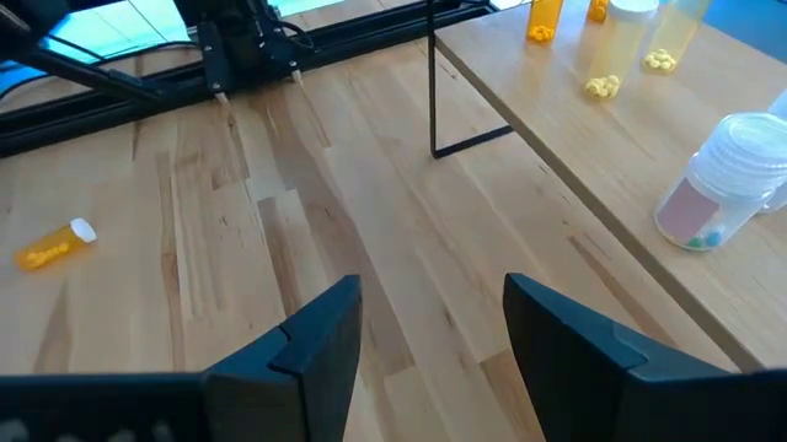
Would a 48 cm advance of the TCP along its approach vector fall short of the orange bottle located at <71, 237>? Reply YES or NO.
NO
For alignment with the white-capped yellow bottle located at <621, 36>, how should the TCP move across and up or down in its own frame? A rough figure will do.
right by 12 cm and up by 8 cm
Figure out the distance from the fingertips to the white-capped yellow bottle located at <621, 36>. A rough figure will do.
22 cm
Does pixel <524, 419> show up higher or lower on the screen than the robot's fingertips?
lower
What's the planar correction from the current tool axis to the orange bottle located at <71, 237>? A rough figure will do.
left by 34 cm and down by 10 cm
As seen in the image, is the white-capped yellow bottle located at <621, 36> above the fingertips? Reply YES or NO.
YES
